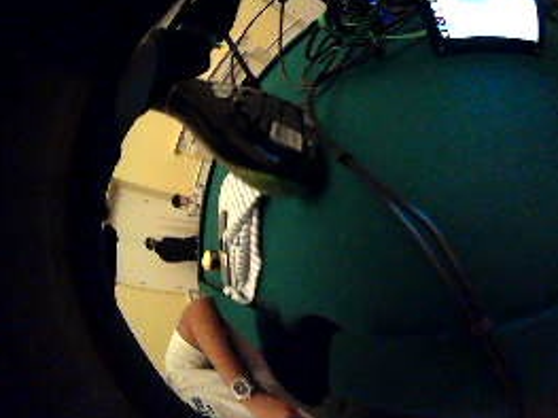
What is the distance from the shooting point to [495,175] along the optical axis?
43mm

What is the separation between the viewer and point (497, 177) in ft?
0.135

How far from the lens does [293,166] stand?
154 mm

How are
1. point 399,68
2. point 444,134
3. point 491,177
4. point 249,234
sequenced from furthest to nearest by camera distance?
1. point 249,234
2. point 399,68
3. point 444,134
4. point 491,177

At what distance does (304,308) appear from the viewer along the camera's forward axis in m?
0.178

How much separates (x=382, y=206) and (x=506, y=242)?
0.097 metres

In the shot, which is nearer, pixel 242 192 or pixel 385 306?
pixel 385 306

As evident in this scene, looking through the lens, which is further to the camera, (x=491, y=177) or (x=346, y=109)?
(x=346, y=109)

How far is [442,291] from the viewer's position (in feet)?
0.219

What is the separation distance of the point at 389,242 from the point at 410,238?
0.017 m

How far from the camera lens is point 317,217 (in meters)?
0.178

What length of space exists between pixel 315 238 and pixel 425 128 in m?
0.147

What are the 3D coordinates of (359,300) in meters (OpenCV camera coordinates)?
(0.060, 0.078, 0.122)

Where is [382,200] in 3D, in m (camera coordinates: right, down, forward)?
(0.079, -0.006, 0.116)

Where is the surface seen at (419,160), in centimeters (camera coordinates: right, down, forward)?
(9.9, -3.7, 9.3)

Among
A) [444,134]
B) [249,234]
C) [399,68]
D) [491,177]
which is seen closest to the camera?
[491,177]

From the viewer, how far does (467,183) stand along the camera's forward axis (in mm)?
60

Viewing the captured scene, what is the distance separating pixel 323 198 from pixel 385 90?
0.136 metres

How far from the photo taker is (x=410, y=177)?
0.099m

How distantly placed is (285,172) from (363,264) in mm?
102

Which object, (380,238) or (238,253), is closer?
(380,238)

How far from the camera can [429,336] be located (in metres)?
0.065

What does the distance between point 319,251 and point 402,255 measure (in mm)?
85
